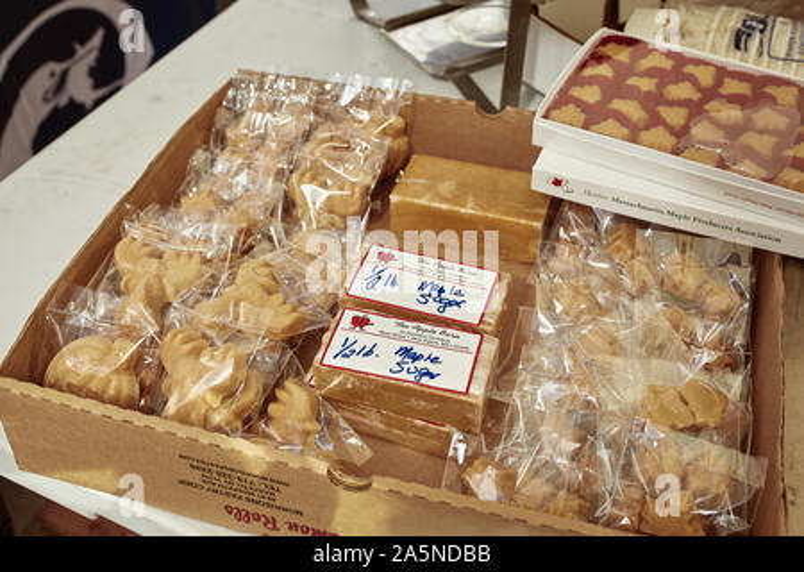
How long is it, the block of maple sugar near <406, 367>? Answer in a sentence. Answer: From one end to the other, the block of maple sugar near <406, 367> is roughly 99 mm.
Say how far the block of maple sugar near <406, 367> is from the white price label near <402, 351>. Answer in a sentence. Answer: Measured in 3D, the distance from the block of maple sugar near <406, 367> to the white price label near <402, 351> is 12 mm.
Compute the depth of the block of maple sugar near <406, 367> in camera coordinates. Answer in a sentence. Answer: The scene depth at the block of maple sugar near <406, 367> is 603 mm.
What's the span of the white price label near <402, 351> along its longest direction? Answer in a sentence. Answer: A ruler laid along the white price label near <402, 351> would read about 84 mm.
